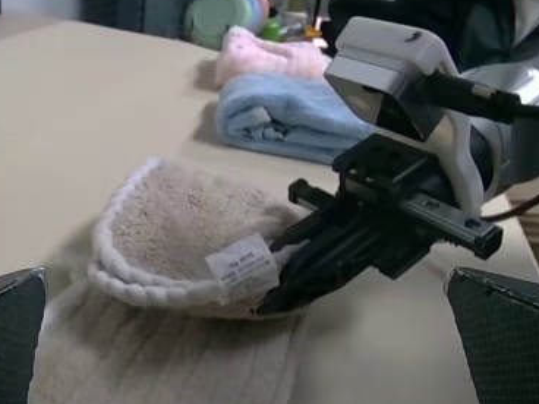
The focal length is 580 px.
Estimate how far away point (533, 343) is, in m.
0.077
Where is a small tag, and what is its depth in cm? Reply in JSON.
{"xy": [243, 268], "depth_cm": 24.8}
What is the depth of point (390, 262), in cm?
27.3
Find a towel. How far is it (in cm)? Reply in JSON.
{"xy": [286, 117], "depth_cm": 48.6}
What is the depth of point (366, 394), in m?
0.243
